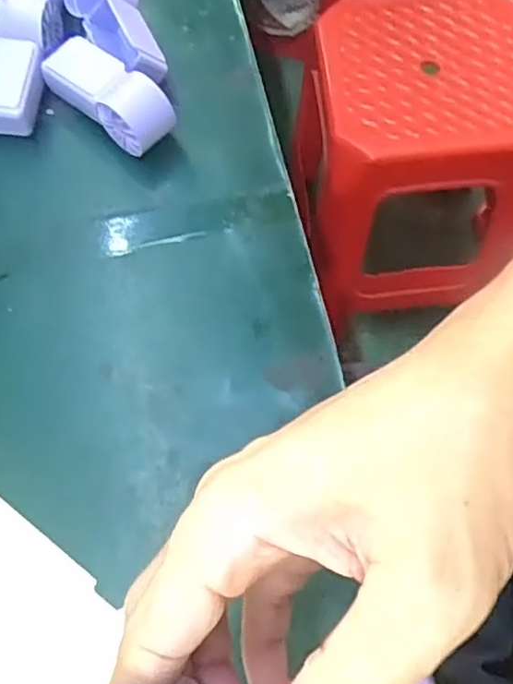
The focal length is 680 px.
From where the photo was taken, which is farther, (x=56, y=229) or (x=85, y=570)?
(x=56, y=229)

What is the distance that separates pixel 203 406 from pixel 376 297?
0.766 metres

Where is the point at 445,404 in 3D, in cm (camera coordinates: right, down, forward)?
(4.7, 1.6, 16.9)

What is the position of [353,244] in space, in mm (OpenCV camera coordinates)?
(144, -144, 1011)

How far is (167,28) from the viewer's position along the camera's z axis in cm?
48.2

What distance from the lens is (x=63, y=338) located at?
0.392m

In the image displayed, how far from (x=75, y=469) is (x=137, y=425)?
40mm

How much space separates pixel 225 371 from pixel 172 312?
0.161 feet

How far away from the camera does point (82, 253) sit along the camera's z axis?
415 mm

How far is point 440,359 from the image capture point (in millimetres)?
187

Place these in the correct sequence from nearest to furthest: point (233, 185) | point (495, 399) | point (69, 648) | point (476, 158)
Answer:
point (495, 399) → point (69, 648) → point (233, 185) → point (476, 158)

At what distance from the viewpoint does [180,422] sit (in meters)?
0.367

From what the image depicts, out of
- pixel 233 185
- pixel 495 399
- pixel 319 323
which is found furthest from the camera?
pixel 233 185

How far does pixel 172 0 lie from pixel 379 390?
1.379 ft

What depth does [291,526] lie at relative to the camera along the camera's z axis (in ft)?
0.552

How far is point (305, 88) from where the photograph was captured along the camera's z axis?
40.67 inches

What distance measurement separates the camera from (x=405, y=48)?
2.979ft

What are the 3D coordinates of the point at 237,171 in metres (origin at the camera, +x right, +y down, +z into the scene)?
(-0.012, -0.106, 0.431)

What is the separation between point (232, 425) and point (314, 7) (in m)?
1.161

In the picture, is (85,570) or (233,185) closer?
(85,570)

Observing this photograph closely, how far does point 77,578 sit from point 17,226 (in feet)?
0.700

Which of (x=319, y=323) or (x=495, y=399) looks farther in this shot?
(x=319, y=323)

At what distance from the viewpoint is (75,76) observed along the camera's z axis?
1.417 ft
